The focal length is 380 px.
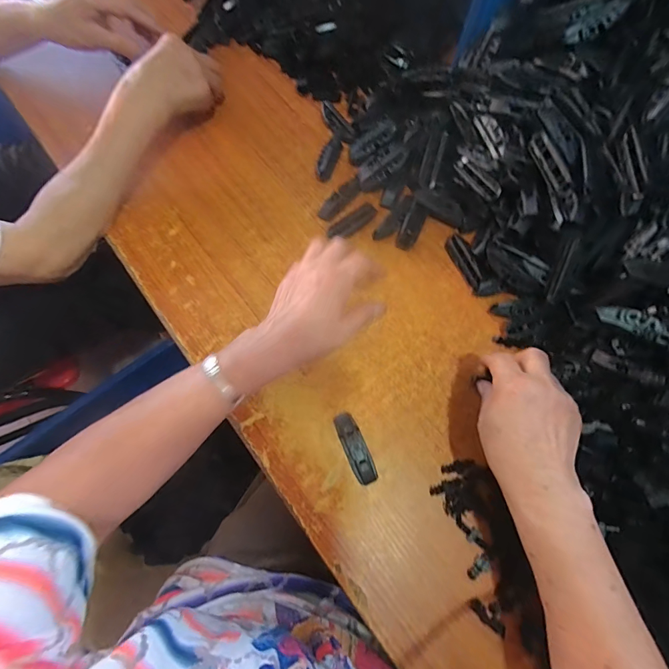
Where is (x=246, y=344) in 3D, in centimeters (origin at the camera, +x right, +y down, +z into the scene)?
(-7.6, 0.9, 32.5)

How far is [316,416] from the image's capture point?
0.406 m

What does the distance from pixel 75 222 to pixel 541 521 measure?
1.808 feet

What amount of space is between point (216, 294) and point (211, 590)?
0.316 m

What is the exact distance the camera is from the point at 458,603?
1.148ft

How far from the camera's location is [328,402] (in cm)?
41.0

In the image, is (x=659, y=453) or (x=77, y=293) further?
(x=77, y=293)

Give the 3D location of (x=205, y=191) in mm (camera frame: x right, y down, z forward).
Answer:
(-170, -190, 500)

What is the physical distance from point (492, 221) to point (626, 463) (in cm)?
28.7

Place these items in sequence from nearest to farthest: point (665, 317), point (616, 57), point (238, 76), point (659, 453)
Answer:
point (659, 453), point (665, 317), point (616, 57), point (238, 76)

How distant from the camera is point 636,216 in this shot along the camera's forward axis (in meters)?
0.377

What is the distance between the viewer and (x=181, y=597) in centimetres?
38.3

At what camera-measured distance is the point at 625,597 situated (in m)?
0.254

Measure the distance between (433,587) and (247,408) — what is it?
0.251m

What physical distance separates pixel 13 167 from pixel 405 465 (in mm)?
770

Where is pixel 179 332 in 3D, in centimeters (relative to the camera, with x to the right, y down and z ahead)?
(-17.9, -0.3, 43.5)

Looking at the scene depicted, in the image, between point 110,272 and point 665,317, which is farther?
point 110,272

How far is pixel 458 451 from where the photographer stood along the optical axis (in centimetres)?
39.4

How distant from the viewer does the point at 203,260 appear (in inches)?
18.38

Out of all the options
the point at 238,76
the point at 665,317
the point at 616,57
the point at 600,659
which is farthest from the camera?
the point at 238,76

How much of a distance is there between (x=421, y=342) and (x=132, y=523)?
0.811 metres

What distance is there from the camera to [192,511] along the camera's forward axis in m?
0.882

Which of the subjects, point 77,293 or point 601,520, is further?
point 77,293
